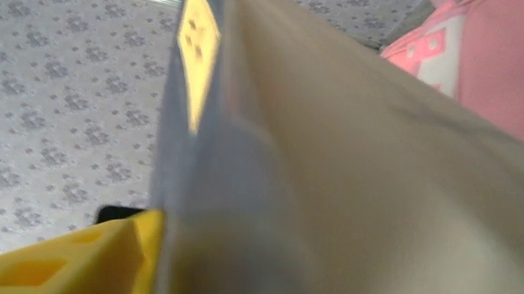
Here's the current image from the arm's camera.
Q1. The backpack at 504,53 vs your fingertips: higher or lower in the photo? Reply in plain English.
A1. In the photo, the backpack at 504,53 appears higher than the fingertips.

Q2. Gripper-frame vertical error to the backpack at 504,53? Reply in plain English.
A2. The gripper's vertical error to the backpack at 504,53, expressed in its own frame, is 0.9 inches down.

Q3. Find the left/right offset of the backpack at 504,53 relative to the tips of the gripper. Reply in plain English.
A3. The TCP must translate sideways to align with the backpack at 504,53, by 8.0 inches to the right.

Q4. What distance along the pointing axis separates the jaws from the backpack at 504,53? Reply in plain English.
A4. Moving straight along its axis, the tool tip reaches the level of the backpack at 504,53 after 8.4 inches.

